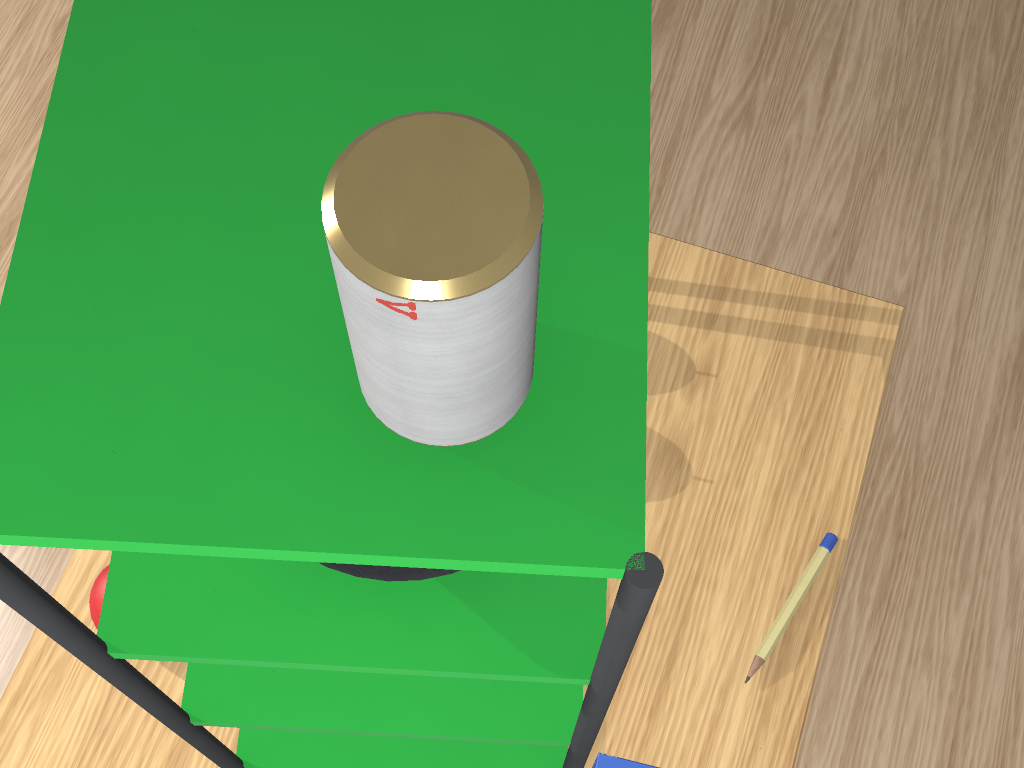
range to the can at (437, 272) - 0.376m
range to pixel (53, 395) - 0.492m
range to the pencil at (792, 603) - 1.048m
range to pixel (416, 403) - 0.447m
